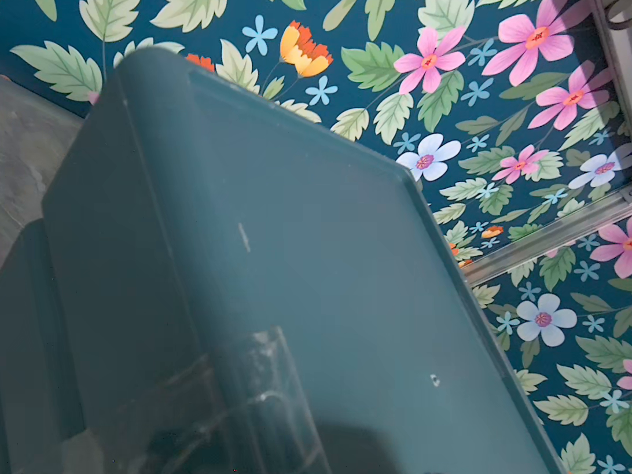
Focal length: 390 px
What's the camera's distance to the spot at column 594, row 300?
roughly 74.9cm
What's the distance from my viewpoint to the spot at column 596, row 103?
roughly 58.9cm
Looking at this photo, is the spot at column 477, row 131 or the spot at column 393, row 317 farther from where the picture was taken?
the spot at column 477, row 131
